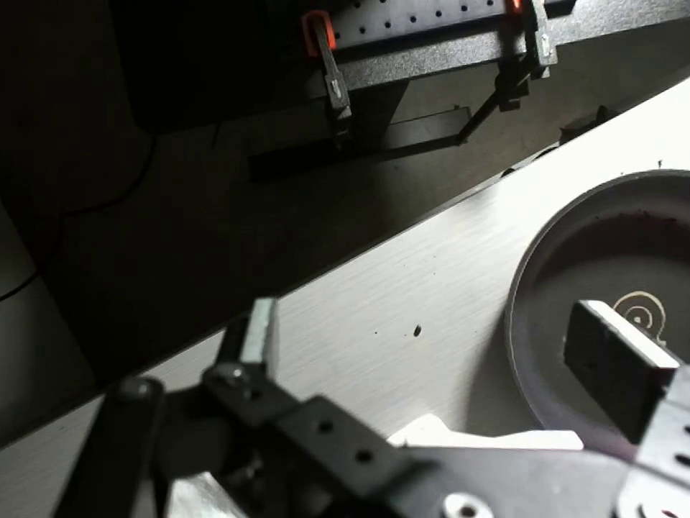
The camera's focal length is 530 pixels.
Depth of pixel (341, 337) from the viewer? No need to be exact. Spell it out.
fifty-eight centimetres
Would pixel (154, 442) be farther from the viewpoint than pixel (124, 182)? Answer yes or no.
no
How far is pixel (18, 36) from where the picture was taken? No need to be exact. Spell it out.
one hundred fifty centimetres
